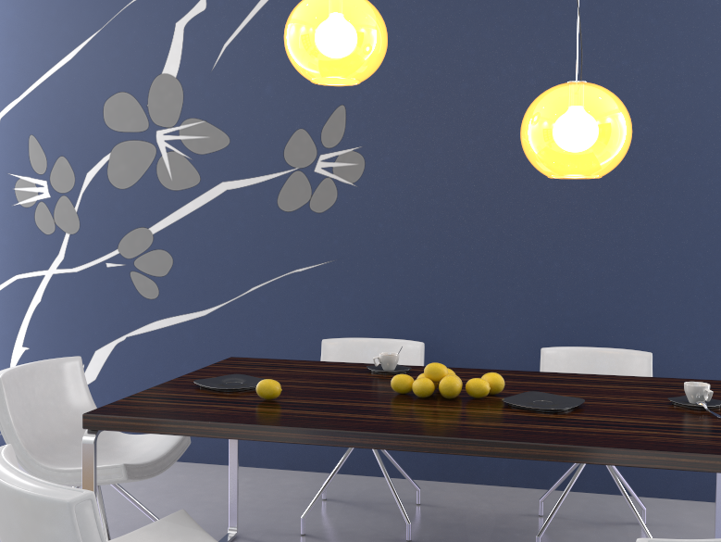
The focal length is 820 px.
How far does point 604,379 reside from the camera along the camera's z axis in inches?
123

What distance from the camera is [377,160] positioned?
14.4 feet

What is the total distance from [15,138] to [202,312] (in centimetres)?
153

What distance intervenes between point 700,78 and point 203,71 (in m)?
2.63

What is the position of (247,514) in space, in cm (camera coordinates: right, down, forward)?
(-53, 114, 389)

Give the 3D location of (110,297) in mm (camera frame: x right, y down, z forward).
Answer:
(-1438, 154, 4803)

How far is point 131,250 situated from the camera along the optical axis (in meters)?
4.75

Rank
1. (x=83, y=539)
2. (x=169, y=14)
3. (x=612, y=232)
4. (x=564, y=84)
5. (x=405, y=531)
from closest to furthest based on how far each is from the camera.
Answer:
(x=83, y=539) < (x=564, y=84) < (x=405, y=531) < (x=612, y=232) < (x=169, y=14)

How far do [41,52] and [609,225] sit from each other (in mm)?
3357

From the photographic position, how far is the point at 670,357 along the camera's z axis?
4.07m

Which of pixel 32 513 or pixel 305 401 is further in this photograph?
pixel 305 401

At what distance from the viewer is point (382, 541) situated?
3.56m

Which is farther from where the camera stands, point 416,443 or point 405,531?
point 405,531

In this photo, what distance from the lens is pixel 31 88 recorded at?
191 inches

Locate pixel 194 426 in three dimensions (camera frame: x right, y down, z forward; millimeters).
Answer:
(-482, 453, 2423)

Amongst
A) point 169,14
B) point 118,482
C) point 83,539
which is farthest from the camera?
point 169,14

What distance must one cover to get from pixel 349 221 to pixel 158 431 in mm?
2180

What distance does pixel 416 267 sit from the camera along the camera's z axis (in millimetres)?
4357

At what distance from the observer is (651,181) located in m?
4.05

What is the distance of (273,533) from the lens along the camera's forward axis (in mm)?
3657

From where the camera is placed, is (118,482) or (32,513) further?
(118,482)

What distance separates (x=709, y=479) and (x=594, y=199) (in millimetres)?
1513

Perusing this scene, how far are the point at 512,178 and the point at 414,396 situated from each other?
1.79 metres
